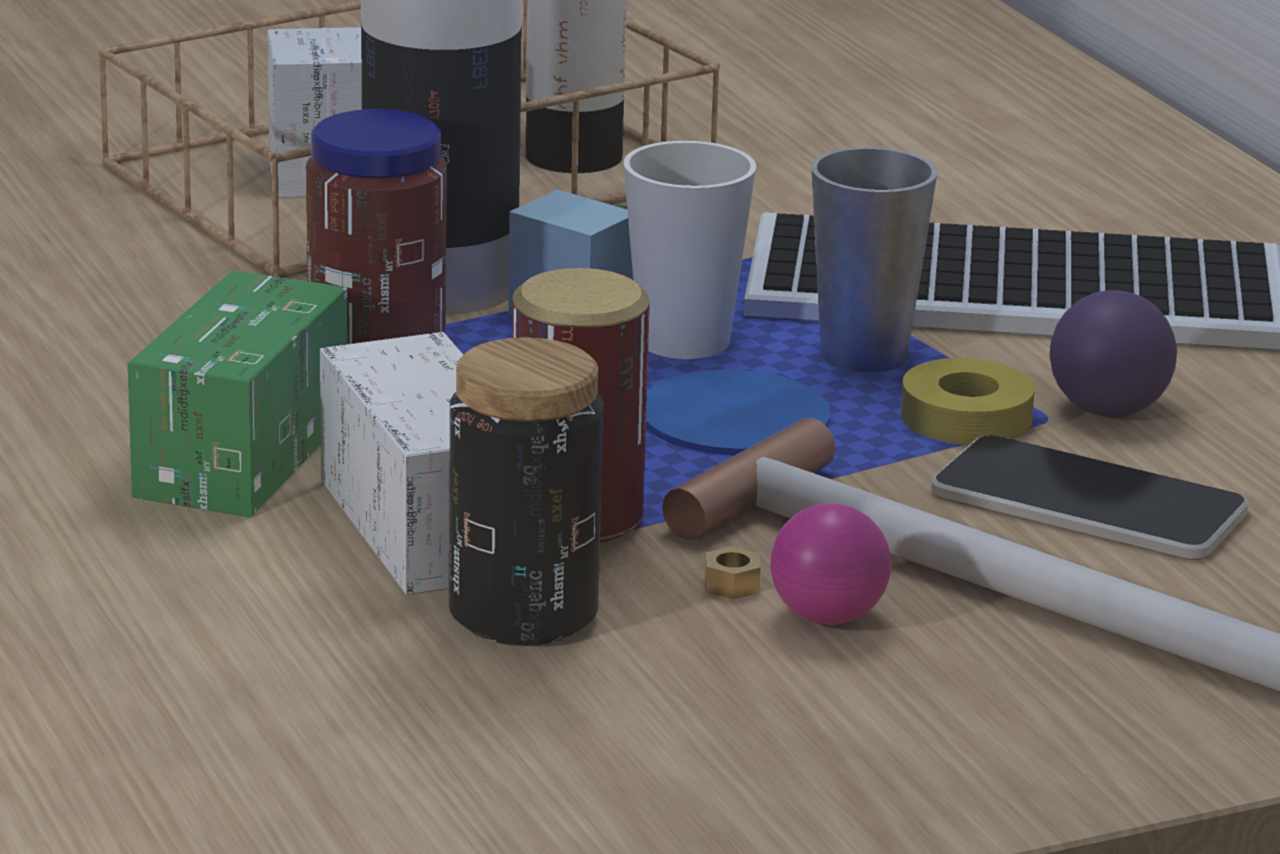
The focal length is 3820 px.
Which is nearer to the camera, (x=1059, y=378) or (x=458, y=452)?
(x=458, y=452)

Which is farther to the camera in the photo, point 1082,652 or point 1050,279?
point 1050,279

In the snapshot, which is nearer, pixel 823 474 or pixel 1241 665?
pixel 1241 665

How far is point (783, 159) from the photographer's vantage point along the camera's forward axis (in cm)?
235.6

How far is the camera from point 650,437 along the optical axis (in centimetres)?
197.8

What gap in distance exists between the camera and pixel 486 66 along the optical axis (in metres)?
2.067

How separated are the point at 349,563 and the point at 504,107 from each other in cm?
35.3

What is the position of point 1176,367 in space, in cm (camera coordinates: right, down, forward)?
(29.2, -3.2, 207.9)

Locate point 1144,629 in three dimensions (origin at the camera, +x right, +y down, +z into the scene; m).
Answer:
(0.234, 0.094, 1.767)

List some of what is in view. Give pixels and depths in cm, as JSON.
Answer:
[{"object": "jar", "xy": [379, 221], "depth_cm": 198.3}, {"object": "nut", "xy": [732, 572], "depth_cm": 180.9}]

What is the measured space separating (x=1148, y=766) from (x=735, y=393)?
41.9 cm

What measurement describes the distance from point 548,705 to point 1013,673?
0.711 feet

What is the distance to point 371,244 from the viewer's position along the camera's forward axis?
1988mm

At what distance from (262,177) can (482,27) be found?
294 millimetres

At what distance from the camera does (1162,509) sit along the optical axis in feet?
6.223

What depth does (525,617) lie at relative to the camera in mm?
1753

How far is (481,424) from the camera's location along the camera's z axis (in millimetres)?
1721

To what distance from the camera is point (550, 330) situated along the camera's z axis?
1.814m
